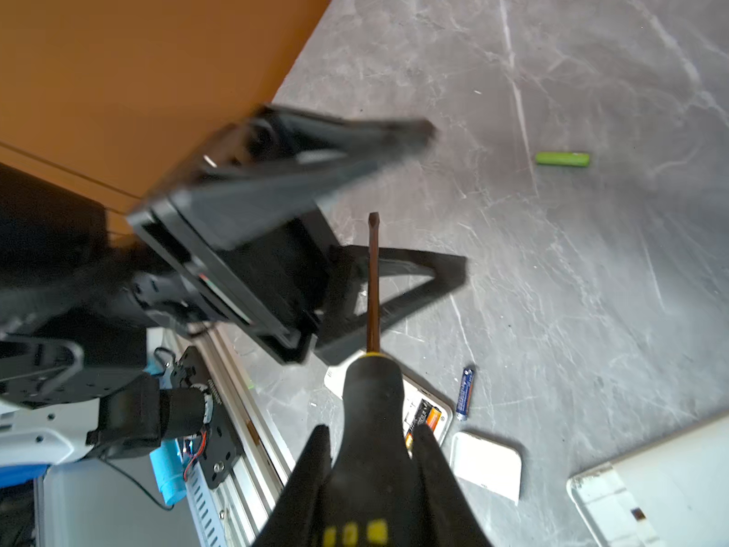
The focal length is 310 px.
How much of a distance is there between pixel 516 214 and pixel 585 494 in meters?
0.219

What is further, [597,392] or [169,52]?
[169,52]

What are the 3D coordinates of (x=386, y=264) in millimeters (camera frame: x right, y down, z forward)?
(12, -5, 161)

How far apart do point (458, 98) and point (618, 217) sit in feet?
0.696

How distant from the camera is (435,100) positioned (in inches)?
14.83

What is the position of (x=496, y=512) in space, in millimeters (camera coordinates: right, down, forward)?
(109, 184, 256)

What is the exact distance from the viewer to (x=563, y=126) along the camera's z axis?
11.47 inches

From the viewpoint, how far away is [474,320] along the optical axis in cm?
29.7

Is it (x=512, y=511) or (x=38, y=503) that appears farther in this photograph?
(x=38, y=503)

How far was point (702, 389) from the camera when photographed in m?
0.208

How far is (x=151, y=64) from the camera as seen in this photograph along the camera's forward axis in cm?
46.3

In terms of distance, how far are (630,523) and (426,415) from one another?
0.490ft

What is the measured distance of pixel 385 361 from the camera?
98mm

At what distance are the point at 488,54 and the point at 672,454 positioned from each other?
0.387 metres

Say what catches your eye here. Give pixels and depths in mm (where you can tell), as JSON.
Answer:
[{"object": "screwdriver", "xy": [373, 293]}, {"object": "tabletop", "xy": [629, 293], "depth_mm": 239}]

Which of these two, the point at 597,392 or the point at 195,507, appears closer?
the point at 597,392

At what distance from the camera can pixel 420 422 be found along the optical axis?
29.1 cm

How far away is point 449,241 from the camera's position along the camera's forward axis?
32.7cm
